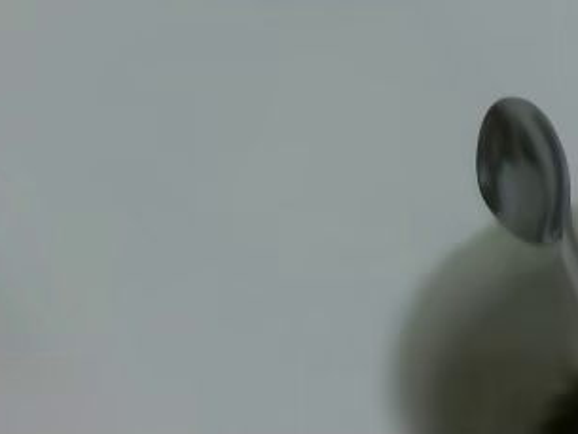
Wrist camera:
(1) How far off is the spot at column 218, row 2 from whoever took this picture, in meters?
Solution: 0.557 m.
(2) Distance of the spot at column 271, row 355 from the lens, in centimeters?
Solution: 41.5 cm.
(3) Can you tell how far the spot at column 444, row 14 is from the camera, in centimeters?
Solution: 45.9 cm.
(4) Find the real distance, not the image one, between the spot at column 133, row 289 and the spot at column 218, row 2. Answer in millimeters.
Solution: 158 mm.
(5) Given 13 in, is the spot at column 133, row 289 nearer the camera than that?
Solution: No.
